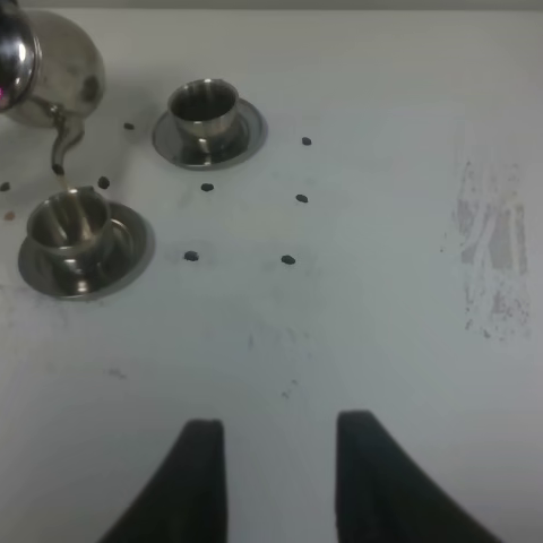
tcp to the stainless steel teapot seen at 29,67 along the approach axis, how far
about 32.2 centimeters
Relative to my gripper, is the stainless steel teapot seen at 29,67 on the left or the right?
left
